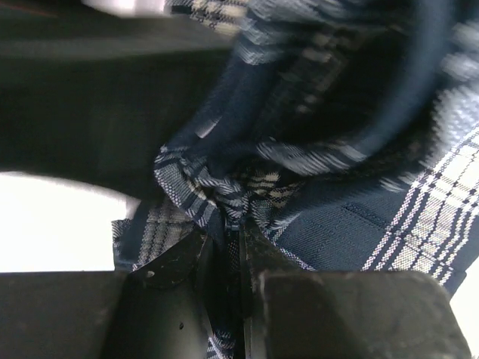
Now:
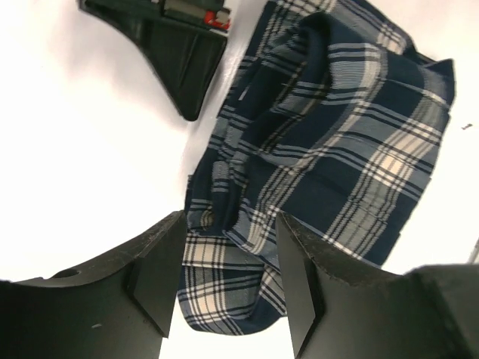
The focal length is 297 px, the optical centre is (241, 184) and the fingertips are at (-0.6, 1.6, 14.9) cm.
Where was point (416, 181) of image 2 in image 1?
out of view
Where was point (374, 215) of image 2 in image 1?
[431, 256]
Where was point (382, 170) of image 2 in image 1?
[447, 181]
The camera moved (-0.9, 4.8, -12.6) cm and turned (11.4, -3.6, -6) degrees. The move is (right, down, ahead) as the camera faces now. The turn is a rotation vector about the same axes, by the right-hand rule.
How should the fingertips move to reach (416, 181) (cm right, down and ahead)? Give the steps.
Match in image 1: out of view, so can't triangulate
Depth by eye ~ 25.6 cm
Right of the camera ~ 15.3 cm
Down from the camera ~ -0.3 cm
From the fingertips = (right, down, depth) - fingertips = (15.3, -0.3, 25.6) - (-0.6, 1.6, 14.9) = (15.9, -1.9, 10.7) cm
Would the fingertips close on that exact spot? no
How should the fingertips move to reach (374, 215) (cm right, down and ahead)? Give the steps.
Match in image 1: (431, 256)
Lens distortion: small
With the camera's turn undone = (431, 256) rotated by (-11.4, 3.6, 6) degrees = (463, 352)
Disparity in y = 352 - 215 = 137 px
Pixels from centre = 352 - 184 = 168 px
Depth = (focal length * move down - pixels from centre * move ahead) / disparity = (297 * 4.8 - 168 * (-12.6)) / 137 = (1425.6 - (-2116.8)) / 137 = 3542.4 / 137 = 25.9 cm
Right of the camera = (x - centre x) * depth / focal length = (374 - 241) * 25.9 / 297 = 11.6 cm
Down from the camera = (y - centre y) * depth / focal length = (215 - 184) * 25.9 / 297 = 2.7 cm
From the fingertips = (right, down, depth) - fingertips = (11.6, 2.7, 25.9) - (-0.6, 1.6, 14.9) = (12.2, 1.1, 11.0) cm
Would the fingertips close on that exact spot? no
